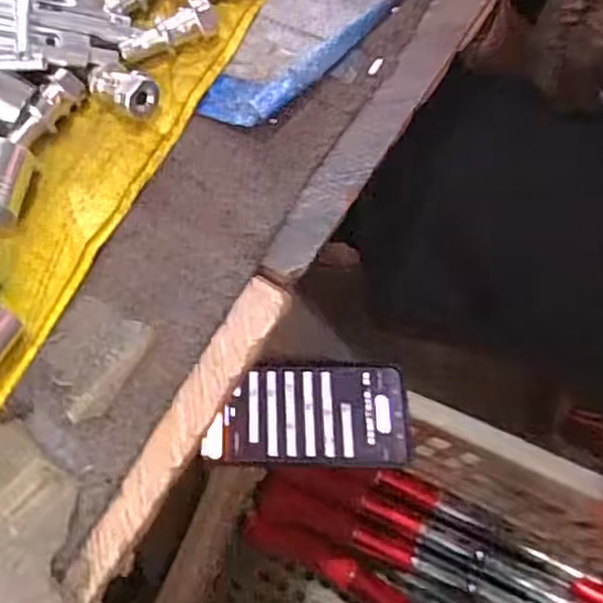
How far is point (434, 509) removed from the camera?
0.77 metres

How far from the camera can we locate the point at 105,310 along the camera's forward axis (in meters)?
0.28

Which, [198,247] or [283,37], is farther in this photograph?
[283,37]

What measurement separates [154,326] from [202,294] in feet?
0.08

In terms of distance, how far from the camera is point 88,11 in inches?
12.17

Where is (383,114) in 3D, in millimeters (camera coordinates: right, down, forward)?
(39, -91, 316)

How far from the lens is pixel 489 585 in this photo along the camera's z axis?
74.8 centimetres

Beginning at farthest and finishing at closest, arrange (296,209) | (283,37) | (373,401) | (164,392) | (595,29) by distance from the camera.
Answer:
(373,401) → (595,29) → (283,37) → (296,209) → (164,392)

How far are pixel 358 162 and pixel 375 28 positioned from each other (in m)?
0.08

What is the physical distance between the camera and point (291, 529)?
0.74m

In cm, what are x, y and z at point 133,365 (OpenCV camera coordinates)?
(-7.0, 2.5, 27.1)

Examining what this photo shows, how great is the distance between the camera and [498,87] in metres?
0.46

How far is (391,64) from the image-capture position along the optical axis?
322mm

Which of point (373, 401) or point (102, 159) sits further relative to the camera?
point (373, 401)

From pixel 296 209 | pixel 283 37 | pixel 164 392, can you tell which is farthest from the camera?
pixel 283 37

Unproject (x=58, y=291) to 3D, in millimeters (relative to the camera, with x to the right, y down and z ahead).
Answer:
(-107, -4, 281)

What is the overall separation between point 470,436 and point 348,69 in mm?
327

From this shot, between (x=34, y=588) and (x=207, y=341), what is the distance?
10.6 centimetres

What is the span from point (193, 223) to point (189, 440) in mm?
93

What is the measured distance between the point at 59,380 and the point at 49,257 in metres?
0.06

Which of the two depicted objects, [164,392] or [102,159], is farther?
[102,159]

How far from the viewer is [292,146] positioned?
12.11 inches

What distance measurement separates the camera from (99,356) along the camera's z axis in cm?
27.3
